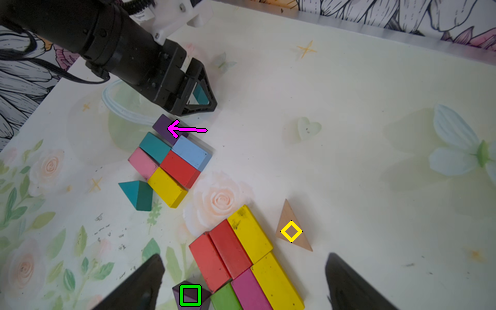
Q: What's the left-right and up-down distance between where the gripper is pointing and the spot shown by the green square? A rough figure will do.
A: It needs 6 cm to the left and 13 cm down.
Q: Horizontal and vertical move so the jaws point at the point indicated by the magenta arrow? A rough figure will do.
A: Shift 12 cm to the left and 1 cm up.
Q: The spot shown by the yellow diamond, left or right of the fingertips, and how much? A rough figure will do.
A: Best guess: 5 cm to the right.
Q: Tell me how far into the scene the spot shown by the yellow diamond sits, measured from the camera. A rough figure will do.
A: About 19 cm.
